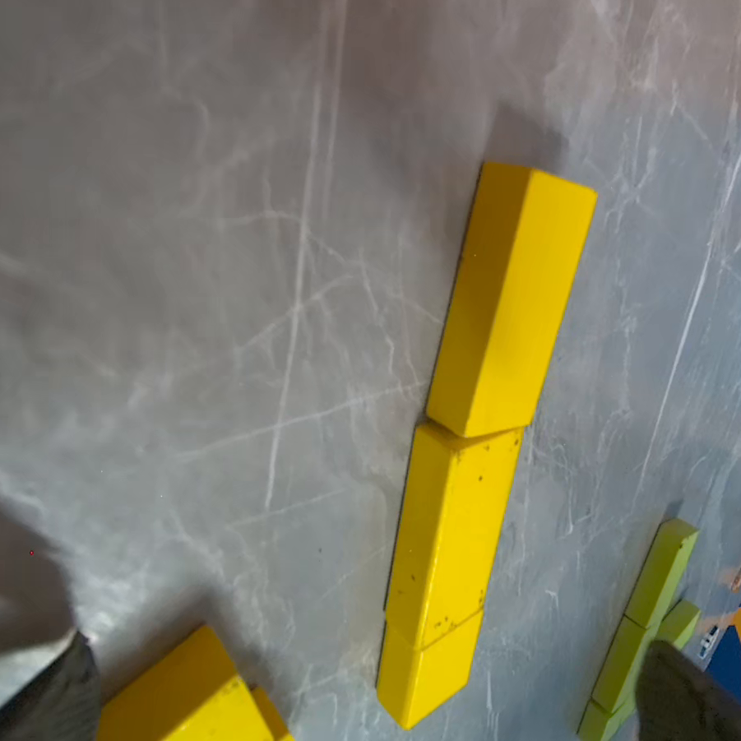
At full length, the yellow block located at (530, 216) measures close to 60 mm.
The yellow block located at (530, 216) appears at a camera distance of 122 mm.
